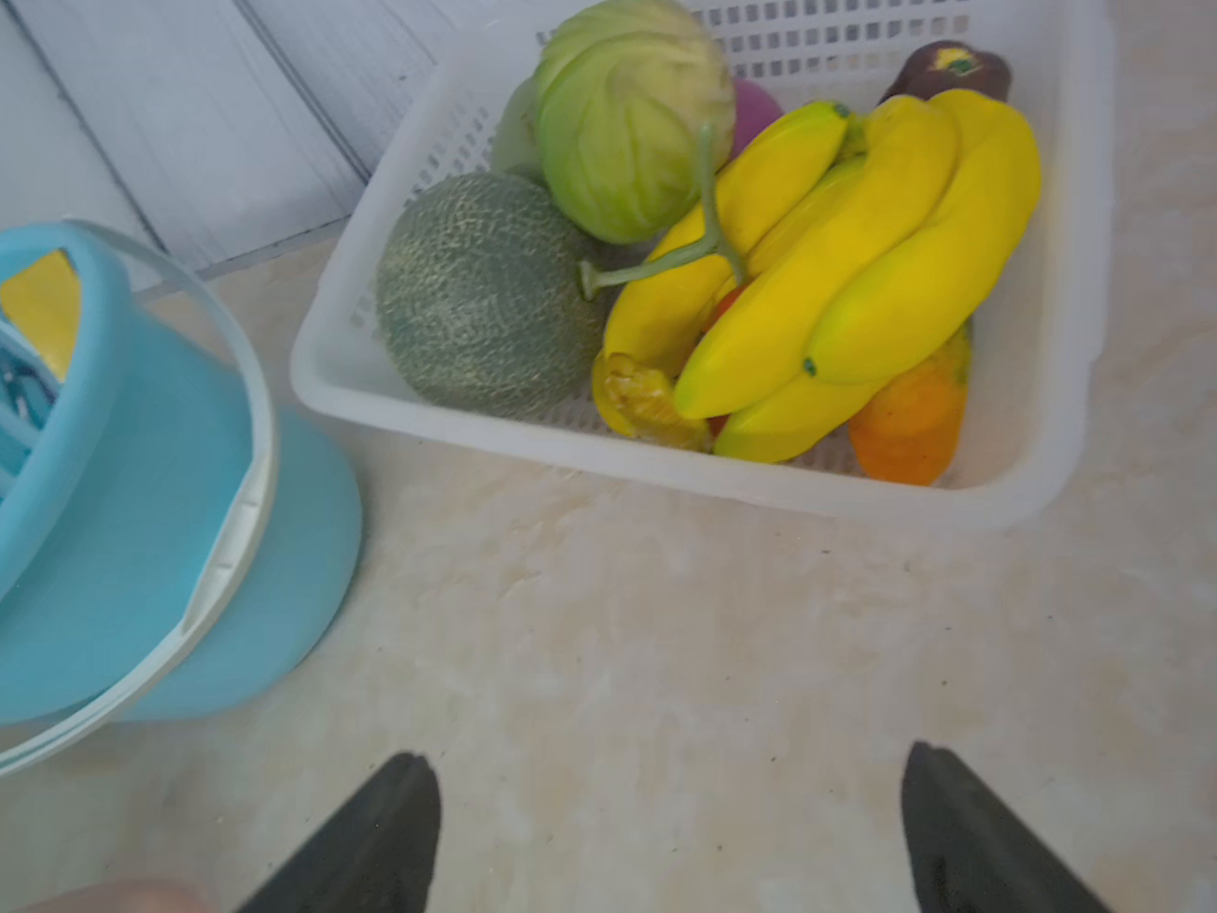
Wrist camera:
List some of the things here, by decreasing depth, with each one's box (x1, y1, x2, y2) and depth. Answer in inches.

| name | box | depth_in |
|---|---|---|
| yellow banana bunch | [593, 102, 853, 444] | 11.6 |
| green melon | [375, 173, 608, 417] | 10.9 |
| yellow banana bunch | [674, 96, 959, 418] | 8.8 |
| yellow banana bunch | [806, 91, 1041, 384] | 8.2 |

